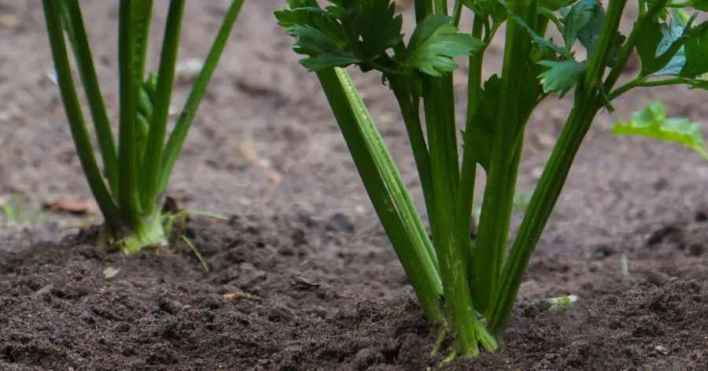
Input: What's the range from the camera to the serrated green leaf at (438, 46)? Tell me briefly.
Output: 71.6 cm.
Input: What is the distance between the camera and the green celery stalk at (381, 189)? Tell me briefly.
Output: The depth is 78.9 cm.
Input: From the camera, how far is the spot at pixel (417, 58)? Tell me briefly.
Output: Close to 72.0 cm.
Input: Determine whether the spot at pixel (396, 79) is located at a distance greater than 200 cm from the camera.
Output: no
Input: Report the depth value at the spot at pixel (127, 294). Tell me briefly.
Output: Roughly 92.7 cm from the viewpoint.
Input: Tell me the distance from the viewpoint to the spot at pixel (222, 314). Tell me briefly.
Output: I'd estimate 89.6 cm.
